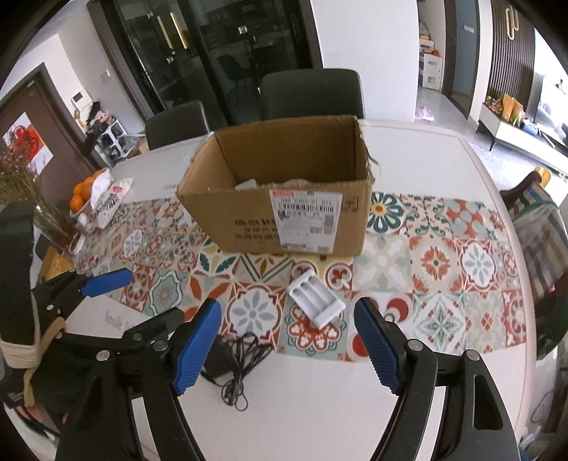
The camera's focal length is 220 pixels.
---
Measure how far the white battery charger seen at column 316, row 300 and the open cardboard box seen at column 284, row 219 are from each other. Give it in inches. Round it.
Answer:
5 inches
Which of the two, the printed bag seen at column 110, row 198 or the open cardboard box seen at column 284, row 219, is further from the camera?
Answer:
The printed bag
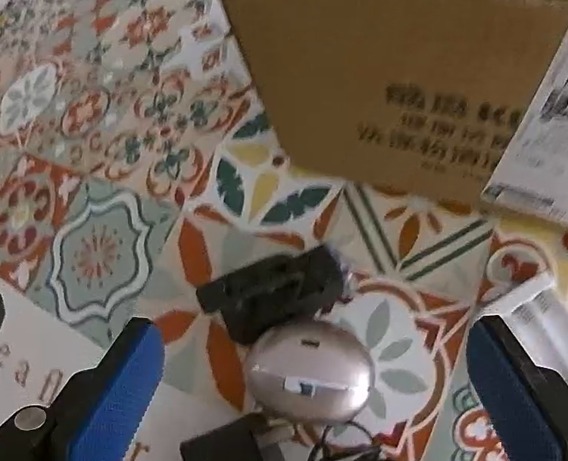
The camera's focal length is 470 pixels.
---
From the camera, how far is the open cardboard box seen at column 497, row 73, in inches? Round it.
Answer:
6 inches
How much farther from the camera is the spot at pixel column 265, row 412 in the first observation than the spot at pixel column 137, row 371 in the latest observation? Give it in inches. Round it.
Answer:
5 inches
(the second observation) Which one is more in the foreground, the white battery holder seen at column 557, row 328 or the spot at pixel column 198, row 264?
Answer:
The white battery holder seen at column 557, row 328
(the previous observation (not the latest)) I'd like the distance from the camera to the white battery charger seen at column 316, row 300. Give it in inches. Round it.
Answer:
12 inches
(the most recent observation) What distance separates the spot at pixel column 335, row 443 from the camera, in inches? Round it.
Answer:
9 inches
